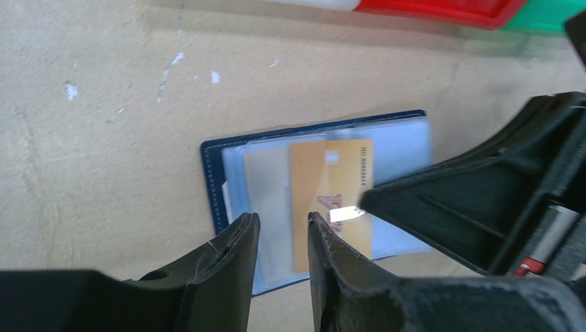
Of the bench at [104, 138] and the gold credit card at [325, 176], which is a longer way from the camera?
The gold credit card
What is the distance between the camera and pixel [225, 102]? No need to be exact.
7in
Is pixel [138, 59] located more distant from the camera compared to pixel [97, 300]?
Yep
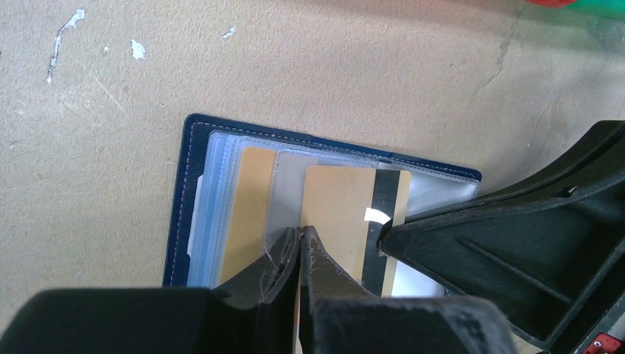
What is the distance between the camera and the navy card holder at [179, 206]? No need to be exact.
6in
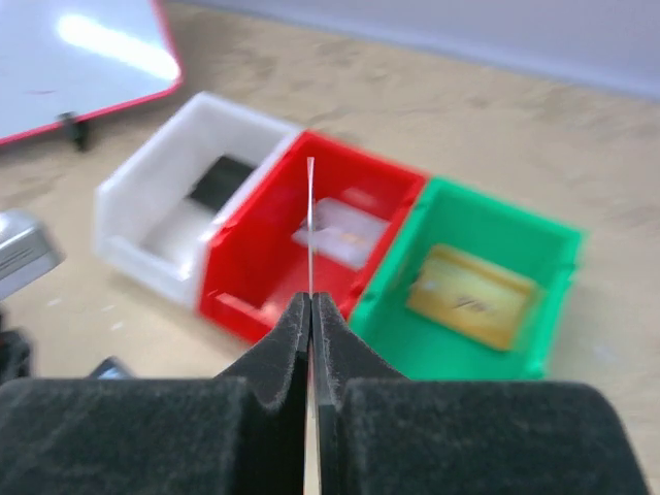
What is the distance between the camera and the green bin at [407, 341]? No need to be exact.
15in
